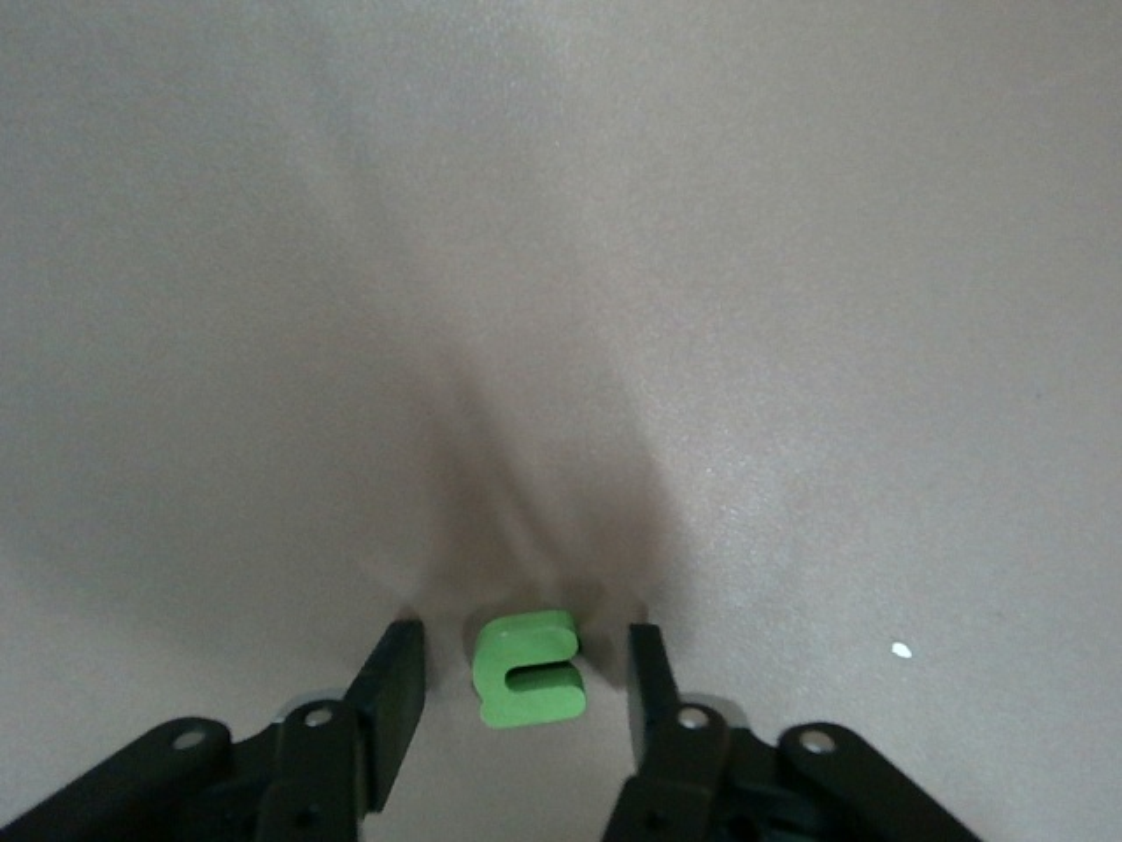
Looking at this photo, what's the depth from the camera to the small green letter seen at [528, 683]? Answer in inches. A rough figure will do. ~6 inches
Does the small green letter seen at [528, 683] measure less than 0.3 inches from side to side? No
